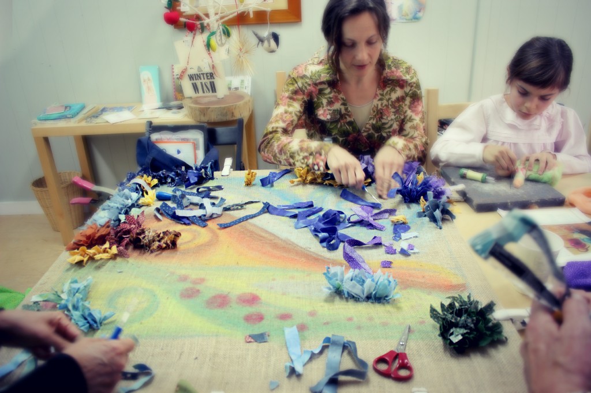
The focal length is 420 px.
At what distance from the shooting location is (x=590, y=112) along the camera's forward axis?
2.45 m

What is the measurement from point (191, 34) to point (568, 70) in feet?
5.67

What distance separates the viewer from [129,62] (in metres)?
2.48

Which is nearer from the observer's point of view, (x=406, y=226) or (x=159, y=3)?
(x=406, y=226)

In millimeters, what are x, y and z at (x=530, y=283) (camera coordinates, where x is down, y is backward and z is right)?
(114, -547, 308)

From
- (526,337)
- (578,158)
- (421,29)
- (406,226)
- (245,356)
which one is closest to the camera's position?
(526,337)

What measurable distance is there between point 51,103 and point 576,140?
2747 millimetres

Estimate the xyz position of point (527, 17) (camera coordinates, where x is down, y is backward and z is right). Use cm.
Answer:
(-99, -230, 128)

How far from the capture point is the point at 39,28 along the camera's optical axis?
2.40m

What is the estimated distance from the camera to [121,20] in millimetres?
2395

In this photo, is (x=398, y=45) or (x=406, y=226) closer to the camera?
(x=406, y=226)

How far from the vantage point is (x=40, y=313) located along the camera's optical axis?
2.13ft

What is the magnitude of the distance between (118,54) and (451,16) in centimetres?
192

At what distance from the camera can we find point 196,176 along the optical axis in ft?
4.47

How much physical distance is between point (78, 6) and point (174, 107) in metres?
0.78

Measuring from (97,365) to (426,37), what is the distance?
235 centimetres

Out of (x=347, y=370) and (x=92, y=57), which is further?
(x=92, y=57)

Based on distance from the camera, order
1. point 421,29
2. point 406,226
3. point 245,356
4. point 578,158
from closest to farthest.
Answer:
point 245,356, point 406,226, point 578,158, point 421,29

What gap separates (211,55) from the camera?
204 cm

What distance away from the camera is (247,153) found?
8.49ft

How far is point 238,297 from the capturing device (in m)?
0.83

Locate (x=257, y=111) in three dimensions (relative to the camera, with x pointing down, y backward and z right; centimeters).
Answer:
(-53, -258, -23)

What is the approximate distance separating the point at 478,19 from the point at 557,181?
1430 millimetres
